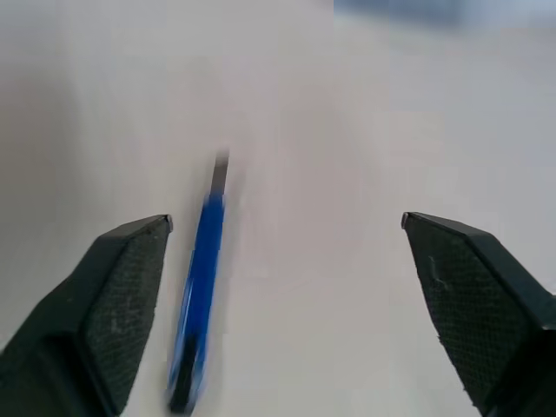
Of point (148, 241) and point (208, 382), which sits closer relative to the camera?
point (148, 241)

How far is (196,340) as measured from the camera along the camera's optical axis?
0.16 meters

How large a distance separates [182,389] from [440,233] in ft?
0.42

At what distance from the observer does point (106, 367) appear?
0.206 ft

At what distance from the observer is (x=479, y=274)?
0.07 metres

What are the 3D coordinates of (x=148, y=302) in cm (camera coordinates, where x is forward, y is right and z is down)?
(8.6, -3.0, 2.4)

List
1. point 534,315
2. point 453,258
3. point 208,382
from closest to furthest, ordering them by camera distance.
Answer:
1. point 534,315
2. point 453,258
3. point 208,382

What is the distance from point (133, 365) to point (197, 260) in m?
0.11

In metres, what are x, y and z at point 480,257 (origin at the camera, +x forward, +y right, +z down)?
(0.070, 0.043, 0.010)

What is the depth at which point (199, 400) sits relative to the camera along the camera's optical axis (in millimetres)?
153

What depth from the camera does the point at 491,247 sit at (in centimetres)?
7.2

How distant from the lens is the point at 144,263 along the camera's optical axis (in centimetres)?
8.3

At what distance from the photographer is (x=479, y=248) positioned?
0.07m

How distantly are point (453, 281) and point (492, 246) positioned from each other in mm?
11

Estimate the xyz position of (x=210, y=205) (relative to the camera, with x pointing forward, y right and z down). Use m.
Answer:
(0.209, -0.036, -0.001)

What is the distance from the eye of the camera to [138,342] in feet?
0.25

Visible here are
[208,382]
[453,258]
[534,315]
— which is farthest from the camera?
[208,382]

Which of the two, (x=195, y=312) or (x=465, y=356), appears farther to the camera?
(x=195, y=312)

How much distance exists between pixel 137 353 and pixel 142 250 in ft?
0.08

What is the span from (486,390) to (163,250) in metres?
0.09

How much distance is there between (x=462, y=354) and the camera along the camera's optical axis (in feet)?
0.24

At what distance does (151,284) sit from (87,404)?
3.1 centimetres
